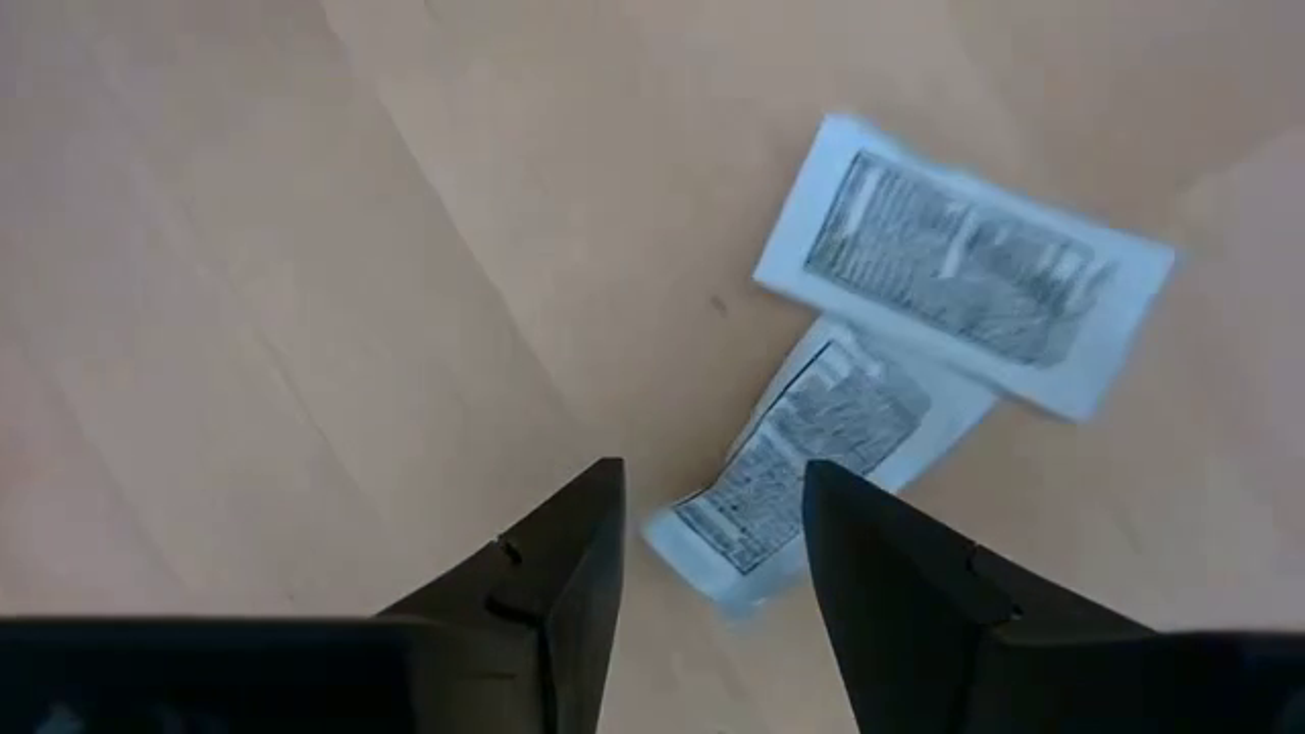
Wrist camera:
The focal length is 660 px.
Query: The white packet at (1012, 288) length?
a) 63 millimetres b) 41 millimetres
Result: a)
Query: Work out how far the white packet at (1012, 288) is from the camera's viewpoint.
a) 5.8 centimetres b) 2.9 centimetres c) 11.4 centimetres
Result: c)
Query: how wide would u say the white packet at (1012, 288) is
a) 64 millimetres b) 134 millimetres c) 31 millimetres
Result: c)
